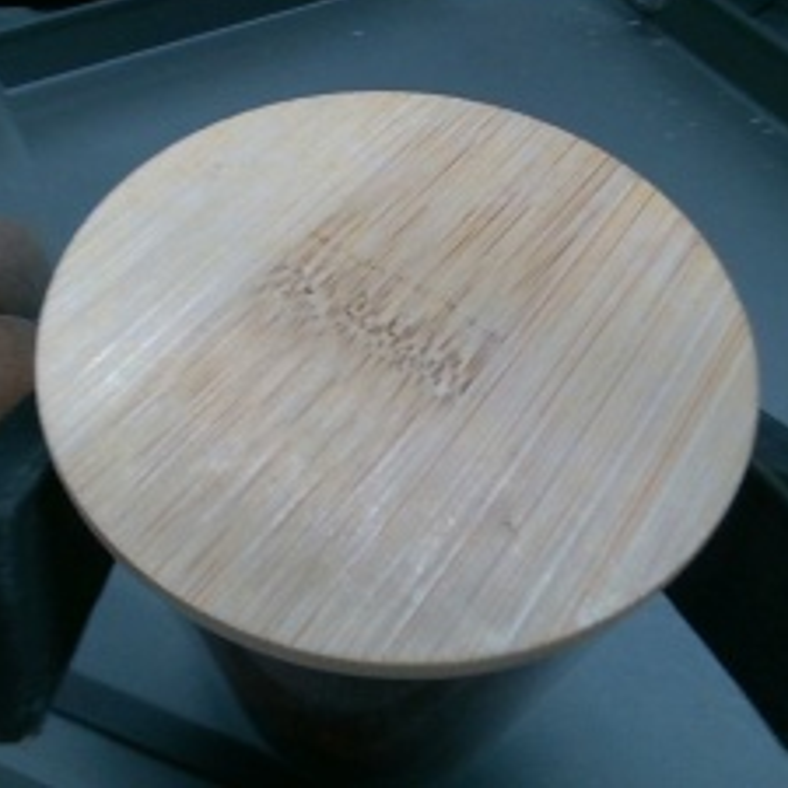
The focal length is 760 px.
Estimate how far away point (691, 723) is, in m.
0.130
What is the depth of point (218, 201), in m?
0.076
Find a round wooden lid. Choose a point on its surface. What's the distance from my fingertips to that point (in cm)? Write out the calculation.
Where the fingertips would meet: pixel (370, 411), depth ≈ 11.2 cm
Round wooden lid: pixel (397, 351), depth ≈ 7.1 cm
Ahead = object depth - fingertip depth = 7.1 - 11.2 = -4.1 cm
Right of the fingertips ≈ -0.1 cm
Down from the fingertips ≈ -0.8 cm
Distance = √(ahead² + right² + down²) = √((-4.1)² + (-0.1)² + (-0.8)²) = 4.2 cm
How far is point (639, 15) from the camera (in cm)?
24.6
